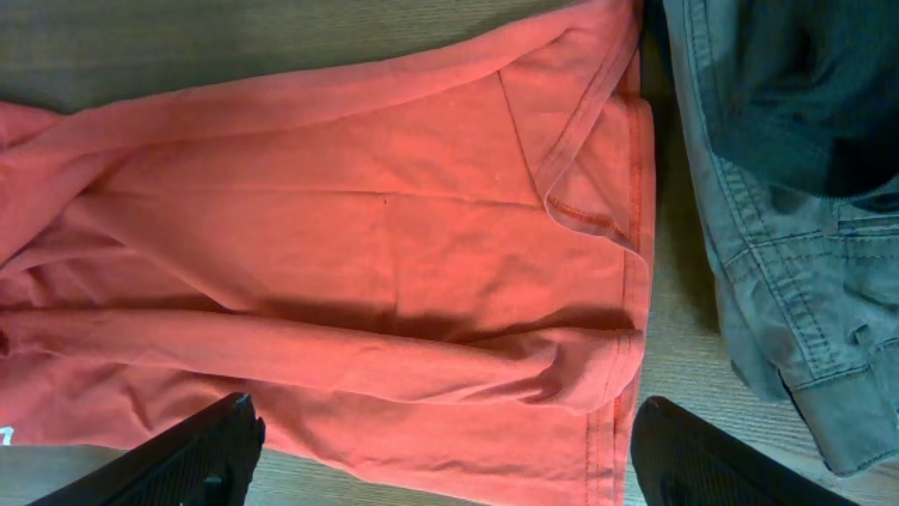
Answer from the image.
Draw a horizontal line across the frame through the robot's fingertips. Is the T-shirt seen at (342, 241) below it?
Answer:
No.
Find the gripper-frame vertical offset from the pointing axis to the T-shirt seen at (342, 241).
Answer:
0.051m down.
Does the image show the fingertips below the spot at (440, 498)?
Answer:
No.
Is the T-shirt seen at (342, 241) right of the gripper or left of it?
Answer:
Left.
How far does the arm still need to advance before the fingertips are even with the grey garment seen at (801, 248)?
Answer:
0.109m.
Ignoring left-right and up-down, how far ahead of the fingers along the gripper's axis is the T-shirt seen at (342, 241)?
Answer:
0.214m.
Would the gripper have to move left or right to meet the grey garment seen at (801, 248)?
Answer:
Right.
